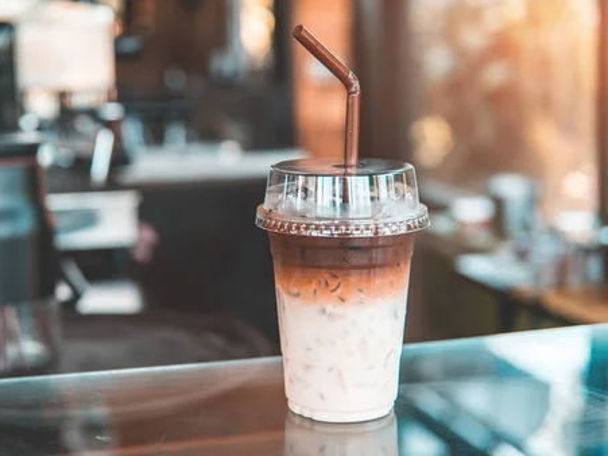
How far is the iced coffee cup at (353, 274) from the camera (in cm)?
85.1
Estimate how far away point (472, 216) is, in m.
3.66
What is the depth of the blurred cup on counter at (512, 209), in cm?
344.3
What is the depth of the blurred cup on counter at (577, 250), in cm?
285.0
